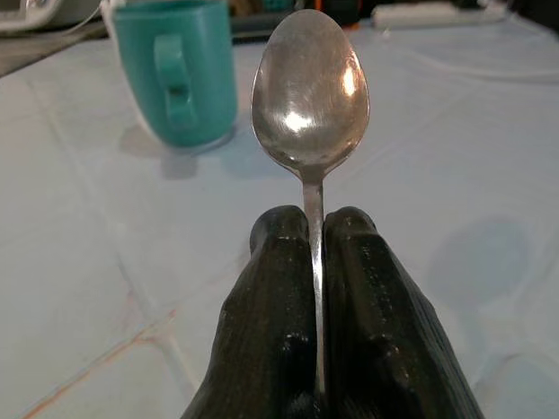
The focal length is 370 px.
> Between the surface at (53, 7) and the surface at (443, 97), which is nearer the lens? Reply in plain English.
The surface at (443, 97) is nearer the lens.
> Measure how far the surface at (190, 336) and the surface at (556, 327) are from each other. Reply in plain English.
13.5 cm
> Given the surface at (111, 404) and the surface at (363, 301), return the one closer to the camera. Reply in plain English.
Closer: the surface at (363, 301)
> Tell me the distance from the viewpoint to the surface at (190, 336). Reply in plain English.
13.9 cm.
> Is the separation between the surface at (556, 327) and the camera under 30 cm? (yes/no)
Yes
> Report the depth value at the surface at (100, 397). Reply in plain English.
I'd say 12.2 cm.
